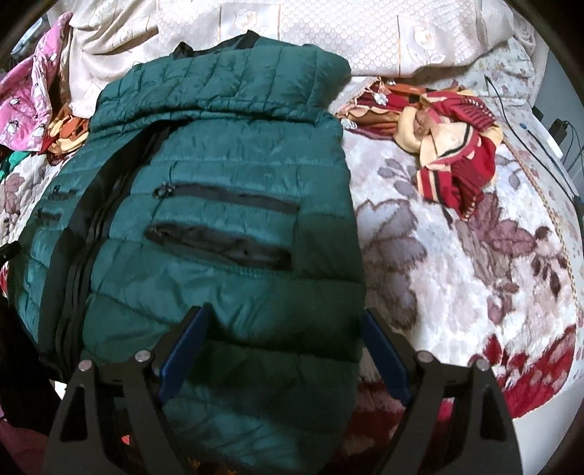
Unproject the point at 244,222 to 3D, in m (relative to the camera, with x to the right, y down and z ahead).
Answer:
(-0.027, -0.019, 0.155)

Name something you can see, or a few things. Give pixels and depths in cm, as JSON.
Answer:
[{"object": "red striped garment", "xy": [456, 154], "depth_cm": 20.1}]

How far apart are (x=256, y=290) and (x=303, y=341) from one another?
4.0 centimetres

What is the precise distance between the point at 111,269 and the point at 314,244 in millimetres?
154

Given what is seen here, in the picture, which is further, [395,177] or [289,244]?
[395,177]

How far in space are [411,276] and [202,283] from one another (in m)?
0.16

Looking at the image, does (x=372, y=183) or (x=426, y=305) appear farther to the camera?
(x=372, y=183)

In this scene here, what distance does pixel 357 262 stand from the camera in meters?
0.14

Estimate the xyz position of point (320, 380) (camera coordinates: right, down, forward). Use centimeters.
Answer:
(2.0, 7.0, 10.3)

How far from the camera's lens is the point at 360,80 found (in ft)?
0.96

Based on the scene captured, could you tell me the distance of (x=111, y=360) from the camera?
4.16 inches

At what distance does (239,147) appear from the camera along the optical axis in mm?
195

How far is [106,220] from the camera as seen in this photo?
157 millimetres

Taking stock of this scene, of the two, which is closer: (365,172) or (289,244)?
(289,244)

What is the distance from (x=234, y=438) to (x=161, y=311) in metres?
0.09

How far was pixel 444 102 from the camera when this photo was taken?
0.22m

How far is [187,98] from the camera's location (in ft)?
0.73

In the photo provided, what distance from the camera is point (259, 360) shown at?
11.0 cm
